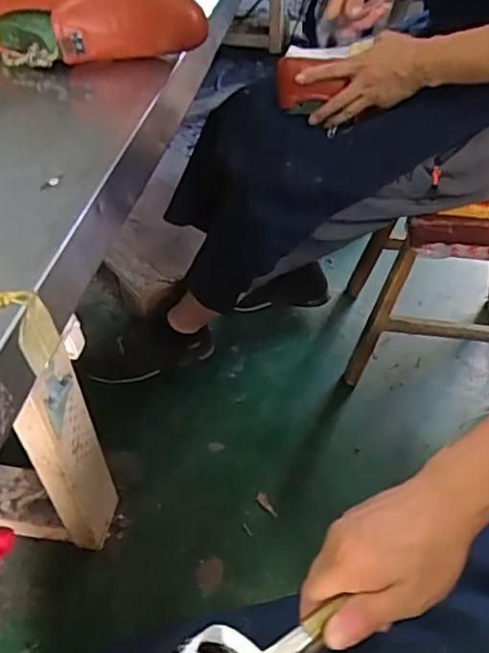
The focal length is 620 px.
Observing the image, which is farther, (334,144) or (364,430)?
(364,430)

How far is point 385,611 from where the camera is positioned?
1.183ft

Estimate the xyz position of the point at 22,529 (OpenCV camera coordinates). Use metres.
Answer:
(-0.357, 0.327, 0.989)

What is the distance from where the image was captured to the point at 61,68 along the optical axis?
0.733 meters

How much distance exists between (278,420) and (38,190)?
2.565 feet

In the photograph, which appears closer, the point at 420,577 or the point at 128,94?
the point at 420,577

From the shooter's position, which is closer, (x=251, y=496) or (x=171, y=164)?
(x=251, y=496)

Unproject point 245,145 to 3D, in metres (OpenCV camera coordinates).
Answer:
(0.003, -0.294, 1.023)

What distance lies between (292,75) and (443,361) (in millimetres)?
715

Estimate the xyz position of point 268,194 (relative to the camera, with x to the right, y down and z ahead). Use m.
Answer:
(0.036, -0.192, 0.911)

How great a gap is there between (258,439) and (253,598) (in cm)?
31.2

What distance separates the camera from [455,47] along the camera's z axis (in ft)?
2.738

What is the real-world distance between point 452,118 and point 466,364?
0.619 meters

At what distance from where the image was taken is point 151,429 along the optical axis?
1206 millimetres

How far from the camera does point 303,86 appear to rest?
3.093ft

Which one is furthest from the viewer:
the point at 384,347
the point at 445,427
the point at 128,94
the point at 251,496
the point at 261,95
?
the point at 384,347

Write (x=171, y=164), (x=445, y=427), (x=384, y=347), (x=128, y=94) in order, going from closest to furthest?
(x=128, y=94) < (x=445, y=427) < (x=384, y=347) < (x=171, y=164)

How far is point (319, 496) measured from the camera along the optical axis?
110.3 cm

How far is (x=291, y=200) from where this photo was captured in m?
0.917

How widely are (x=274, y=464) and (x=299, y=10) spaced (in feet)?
6.358

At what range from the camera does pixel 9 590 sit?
999 mm

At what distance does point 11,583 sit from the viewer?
1004 millimetres

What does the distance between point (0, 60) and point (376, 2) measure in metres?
0.597
